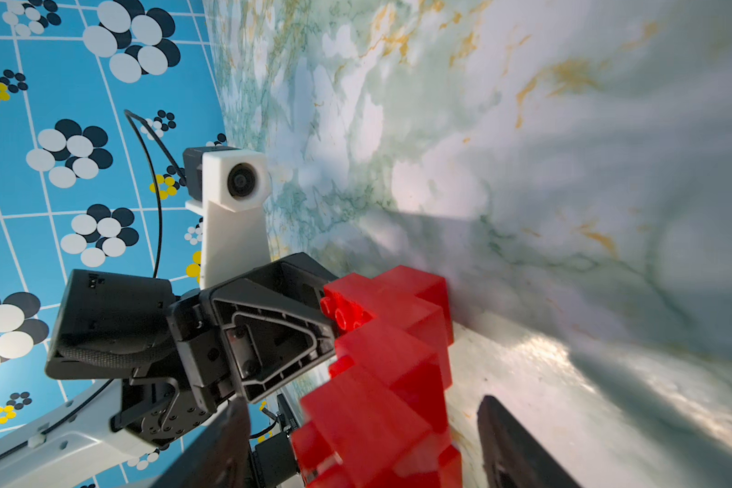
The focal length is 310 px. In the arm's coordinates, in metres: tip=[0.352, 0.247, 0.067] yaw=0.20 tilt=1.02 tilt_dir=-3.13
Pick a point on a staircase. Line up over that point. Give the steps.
Staircase: at (389, 398)
Where the gripper would land: (357, 414)
Offset right in the picture ≈ 0.008 m
Offset up in the picture ≈ 0.010 m
Picture right, in the arm's axes = (cos(yaw), sin(yaw)) = (cos(0.20), sin(0.20)) = (0.980, 0.199)
Picture up, in the arm's axes = (-sin(yaw), cos(yaw)) = (-0.199, 0.980)
Move = offset right × picture right + offset up × picture up = 0.008 × (0.980, 0.199) + 0.010 × (-0.199, 0.980) = (0.006, 0.011) m
New position = tip + move = (0.352, 0.247) + (0.006, 0.011) = (0.358, 0.258) m
Length of the move = √(0.006² + 0.011²) = 0.013 m
Lined up before the move (within 0.02 m)? 0.013 < 0.02, so yes
